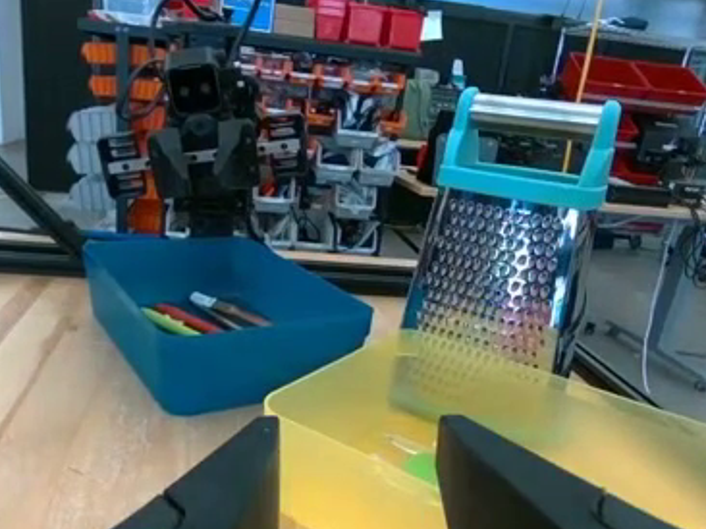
The alignment correction needed for the yellow bin located at (689, 472) in the gripper's frame is 0.228 meters right and 0.155 meters down.
